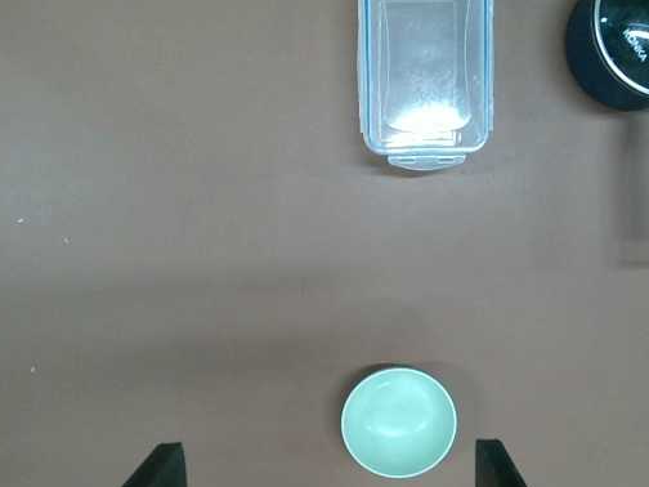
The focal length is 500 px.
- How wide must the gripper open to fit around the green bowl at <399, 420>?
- About 13.5 centimeters across.
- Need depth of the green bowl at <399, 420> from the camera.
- 62.5 centimeters or so.
